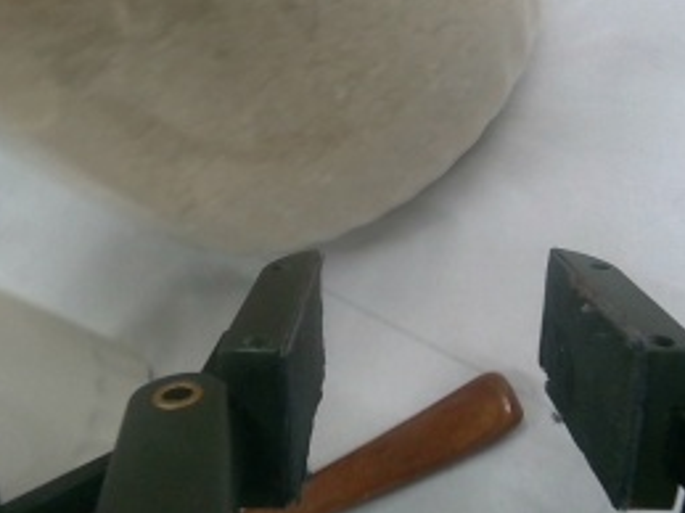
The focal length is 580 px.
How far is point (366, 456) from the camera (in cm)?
15.2
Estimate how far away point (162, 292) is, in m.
0.217
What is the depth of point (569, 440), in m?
0.139
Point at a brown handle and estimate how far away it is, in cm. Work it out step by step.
Location: (466, 421)
Edge pixels: (365, 445), (392, 490)
Apparent span = sqrt((392 - 365)^2 + (490 - 445)^2) = 52 px
True span ≈ 1.3 cm
Depth = focal length * true span / apparent span = 580 * 1.3 / 52 = 14.5 cm
